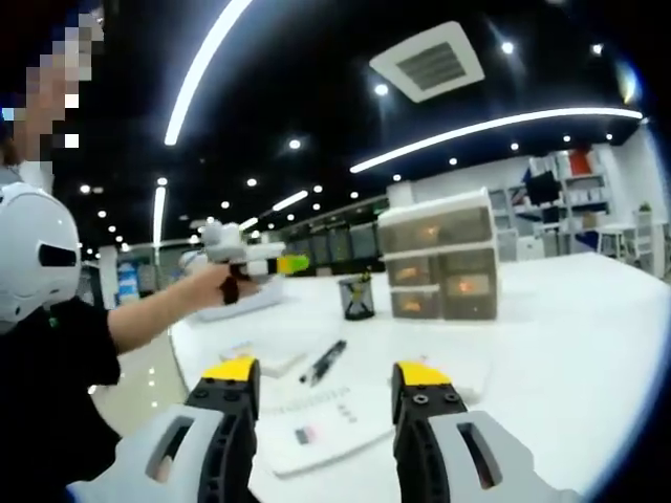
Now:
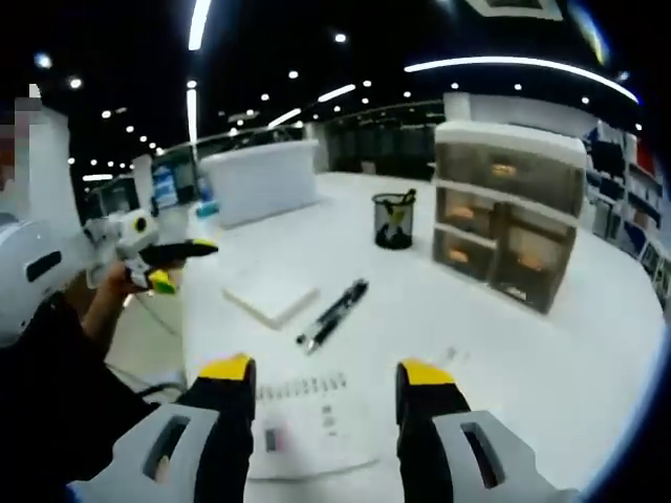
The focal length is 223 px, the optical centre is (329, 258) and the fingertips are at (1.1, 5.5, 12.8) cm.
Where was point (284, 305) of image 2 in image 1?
[283, 359]
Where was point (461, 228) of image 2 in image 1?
[410, 285]
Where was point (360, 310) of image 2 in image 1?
[345, 358]
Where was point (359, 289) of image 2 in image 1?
[340, 346]
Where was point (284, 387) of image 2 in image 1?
[300, 402]
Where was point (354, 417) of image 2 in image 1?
[364, 407]
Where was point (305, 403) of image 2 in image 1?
[321, 408]
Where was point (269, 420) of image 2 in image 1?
[294, 424]
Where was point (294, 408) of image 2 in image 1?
[312, 412]
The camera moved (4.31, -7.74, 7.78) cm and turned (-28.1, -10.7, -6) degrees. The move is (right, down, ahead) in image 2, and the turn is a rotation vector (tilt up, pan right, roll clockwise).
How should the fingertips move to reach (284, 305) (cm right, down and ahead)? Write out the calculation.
In image 1: (283, 359)
Lens distortion: too large to triangulate
Depth ≈ 28.0 cm
Right of the camera = (x - centre x) · depth / focal length = (284 - 329) · 28.0 / 223 = -5.7 cm
Down from the camera = (y - centre y) · depth / focal length = (305 - 258) · 28.0 / 223 = 5.9 cm
Offset = (right, down, depth) - fingertips = (-5.7, 5.9, 28.0) - (1.1, 5.5, 12.8) = (-6.8, 0.4, 15.2) cm
Between the fingers? no
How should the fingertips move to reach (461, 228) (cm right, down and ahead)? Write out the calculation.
In image 1: (410, 285)
Lens distortion: too large to triangulate
Depth ≈ 28.3 cm
Right of the camera ≈ 19.5 cm
Down from the camera ≈ -4.4 cm
Offset = (right, down, depth) - fingertips = (19.5, -4.4, 28.3) - (1.1, 5.5, 12.8) = (18.4, -9.9, 15.5) cm
Between the fingers? no
